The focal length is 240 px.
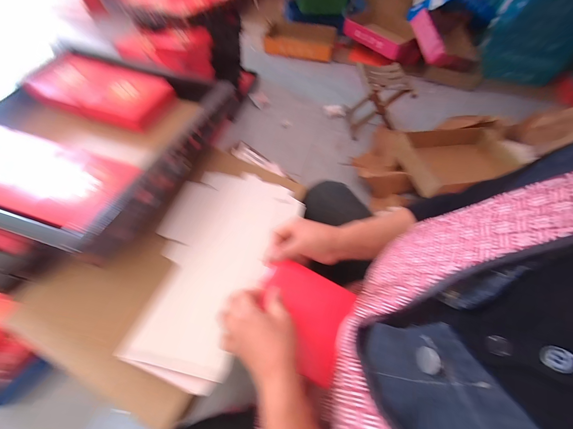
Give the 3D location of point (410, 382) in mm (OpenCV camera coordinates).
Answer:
(86, 117, 167)

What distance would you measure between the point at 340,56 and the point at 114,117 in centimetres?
186.9

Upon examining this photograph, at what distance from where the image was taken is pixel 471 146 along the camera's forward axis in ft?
3.84

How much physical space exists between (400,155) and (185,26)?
1070 millimetres

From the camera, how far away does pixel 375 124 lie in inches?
52.72

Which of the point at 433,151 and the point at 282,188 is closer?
the point at 282,188

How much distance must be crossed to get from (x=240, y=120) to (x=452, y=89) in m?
1.51

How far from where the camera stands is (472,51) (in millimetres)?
1812

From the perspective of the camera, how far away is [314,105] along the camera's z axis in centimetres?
150.2

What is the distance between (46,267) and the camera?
0.37 m

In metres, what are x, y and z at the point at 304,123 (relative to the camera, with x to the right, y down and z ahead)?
(0.102, -0.510, 1.350)

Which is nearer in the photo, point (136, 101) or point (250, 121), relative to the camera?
point (136, 101)

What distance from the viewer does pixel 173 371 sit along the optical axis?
12.67 inches

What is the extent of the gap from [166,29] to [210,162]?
821mm

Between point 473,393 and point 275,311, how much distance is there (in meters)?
0.20

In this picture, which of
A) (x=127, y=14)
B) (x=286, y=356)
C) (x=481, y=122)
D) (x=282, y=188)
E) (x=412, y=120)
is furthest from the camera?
(x=412, y=120)

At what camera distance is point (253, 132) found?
127.8 cm

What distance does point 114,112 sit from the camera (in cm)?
48.3

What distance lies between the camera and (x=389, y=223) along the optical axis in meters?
0.37

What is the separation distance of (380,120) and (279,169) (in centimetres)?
70.9

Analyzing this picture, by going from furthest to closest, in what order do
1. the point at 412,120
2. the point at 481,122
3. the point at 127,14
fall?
1. the point at 412,120
2. the point at 481,122
3. the point at 127,14

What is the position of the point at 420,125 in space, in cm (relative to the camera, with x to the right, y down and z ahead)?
(81.7, -54.4, 147.2)

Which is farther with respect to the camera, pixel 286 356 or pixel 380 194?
pixel 380 194
